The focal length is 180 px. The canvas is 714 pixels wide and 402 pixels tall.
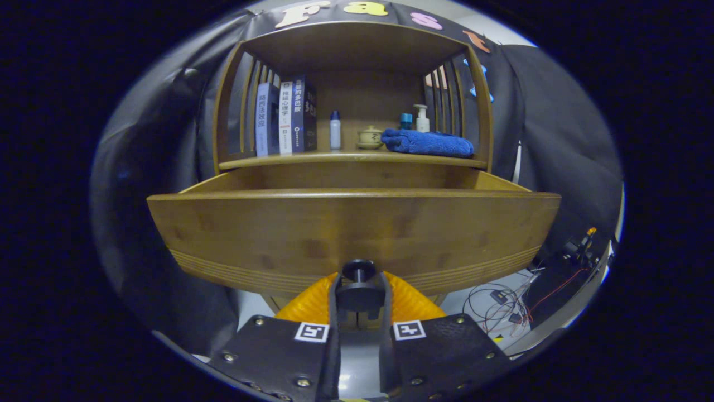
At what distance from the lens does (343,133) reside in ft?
1.89

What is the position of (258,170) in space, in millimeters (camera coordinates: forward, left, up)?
(379, 242, 104)

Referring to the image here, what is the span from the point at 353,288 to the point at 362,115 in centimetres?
62.2

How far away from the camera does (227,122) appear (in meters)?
0.25

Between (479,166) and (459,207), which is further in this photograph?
(479,166)

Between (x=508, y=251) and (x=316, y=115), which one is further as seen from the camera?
(x=316, y=115)

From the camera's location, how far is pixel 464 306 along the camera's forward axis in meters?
0.68

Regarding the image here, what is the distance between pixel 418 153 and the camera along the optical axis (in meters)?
0.33

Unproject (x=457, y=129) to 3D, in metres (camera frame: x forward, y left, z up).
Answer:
(0.403, -0.267, 0.249)

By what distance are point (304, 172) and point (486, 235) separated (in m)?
0.38

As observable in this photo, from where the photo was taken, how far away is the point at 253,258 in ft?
0.47

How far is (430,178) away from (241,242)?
0.41 metres

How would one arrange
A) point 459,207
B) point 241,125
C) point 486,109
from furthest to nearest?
1. point 241,125
2. point 486,109
3. point 459,207

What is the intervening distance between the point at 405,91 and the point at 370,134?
29.5cm

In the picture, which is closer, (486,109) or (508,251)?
(508,251)

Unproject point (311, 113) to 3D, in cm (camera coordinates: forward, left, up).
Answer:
(47.3, 14.8, 33.2)

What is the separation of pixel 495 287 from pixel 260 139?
1.34 metres

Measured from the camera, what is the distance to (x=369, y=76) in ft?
1.62

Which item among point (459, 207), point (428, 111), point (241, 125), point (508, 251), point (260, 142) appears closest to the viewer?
point (459, 207)

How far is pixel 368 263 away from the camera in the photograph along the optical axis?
5.65 inches

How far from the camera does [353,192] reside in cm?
12.5

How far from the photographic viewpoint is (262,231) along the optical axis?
131 mm

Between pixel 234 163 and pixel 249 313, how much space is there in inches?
29.54
